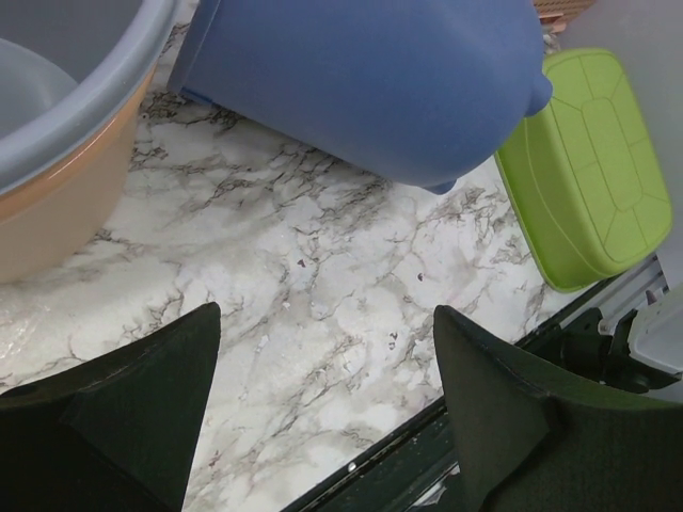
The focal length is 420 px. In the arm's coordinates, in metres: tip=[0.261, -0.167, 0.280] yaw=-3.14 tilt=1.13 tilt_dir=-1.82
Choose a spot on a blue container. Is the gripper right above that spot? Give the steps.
Blue container: pixel (411, 90)
Where the gripper would land: (202, 332)
Error right in the image ≈ 0.108 m
Error up in the image ≈ 0.172 m
Image right, in the arm's axes = (cos(yaw), sin(yaw)) = (cos(-3.14), sin(-3.14)) = (-1.000, -0.002)
Image up, in the arm's axes = (-sin(yaw), cos(yaw)) = (0.002, -1.000)
Move = error right × image right + error up × image up = 0.108 × (-1.000, -0.002) + 0.172 × (0.002, -1.000) = (-0.108, -0.172) m
Goal = tip + move = (0.261, -0.167) + (-0.108, -0.172) = (0.153, -0.339) m
Length of the move = √((-0.108)² + (-0.172)²) = 0.203 m
Lined up (within 0.02 m)? 0.203 ≥ 0.02, so no
